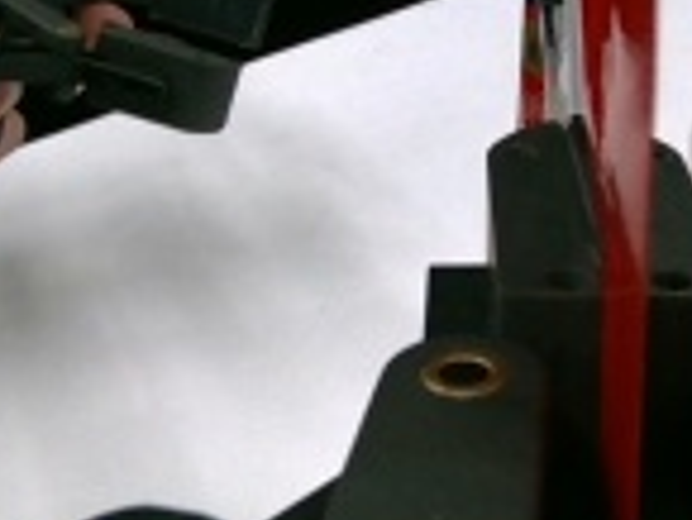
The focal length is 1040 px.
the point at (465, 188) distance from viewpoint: 431 millimeters.
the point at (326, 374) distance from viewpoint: 356 millimeters.
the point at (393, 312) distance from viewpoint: 373 millimeters.
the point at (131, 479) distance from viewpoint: 339 millimeters.
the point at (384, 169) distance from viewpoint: 454 millimeters.
